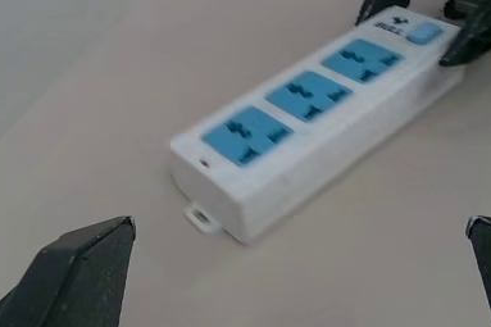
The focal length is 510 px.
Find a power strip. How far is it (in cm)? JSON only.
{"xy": [266, 153], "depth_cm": 24.5}
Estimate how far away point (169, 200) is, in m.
0.270
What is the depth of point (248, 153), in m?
0.249
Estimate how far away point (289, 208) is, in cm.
25.3
